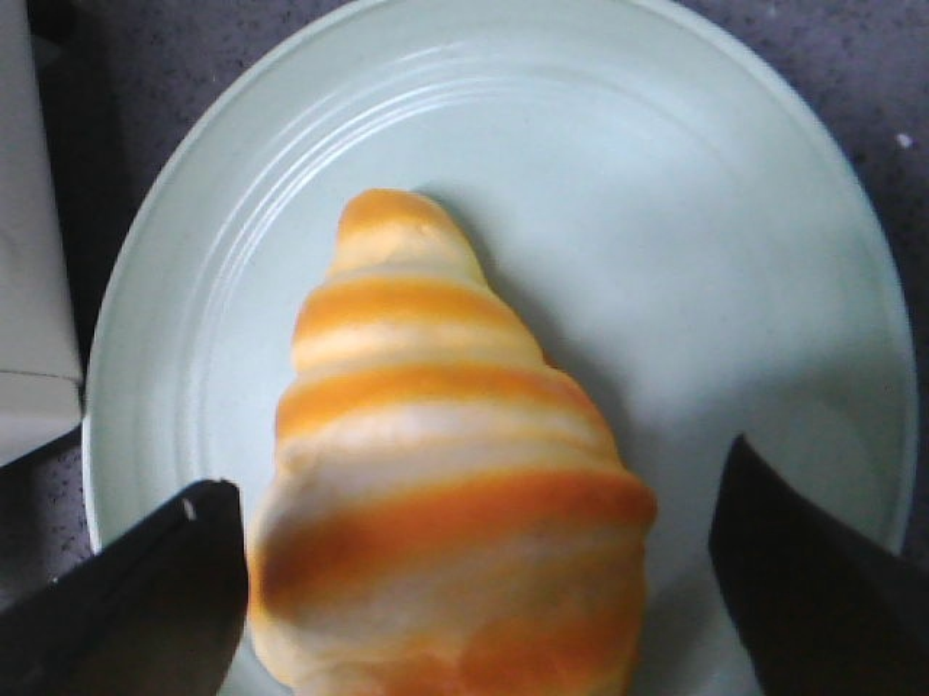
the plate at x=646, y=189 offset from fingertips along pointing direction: 0.068 metres.
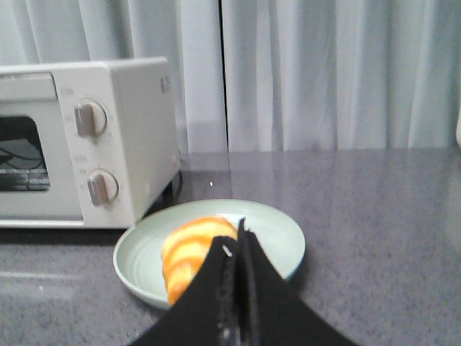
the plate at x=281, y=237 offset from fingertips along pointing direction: 0.246 metres.
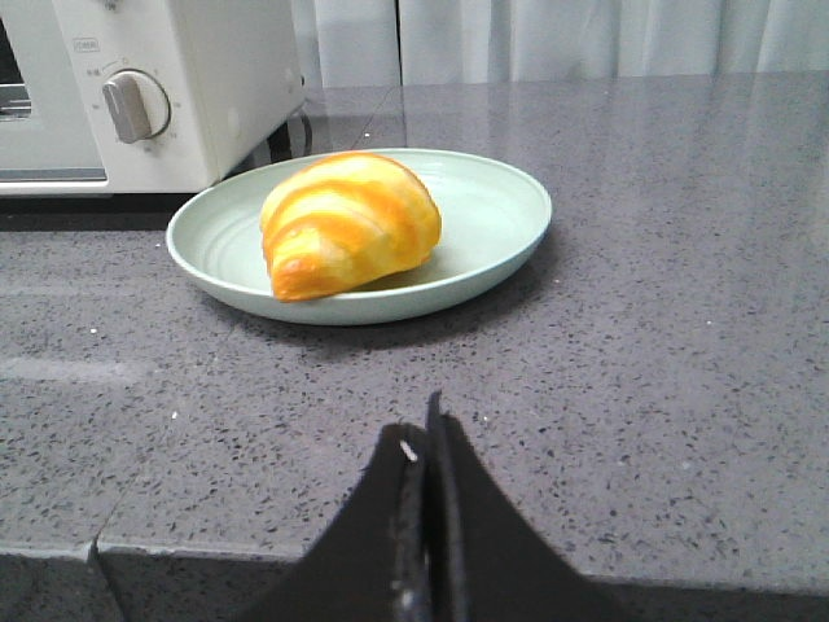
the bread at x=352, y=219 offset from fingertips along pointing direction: 0.153 metres.
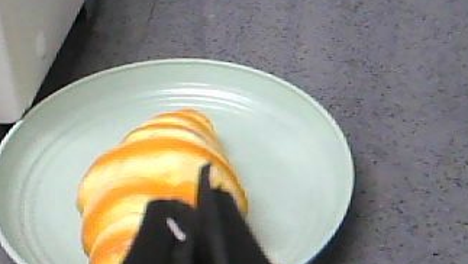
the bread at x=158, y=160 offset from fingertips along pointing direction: 0.195 metres.
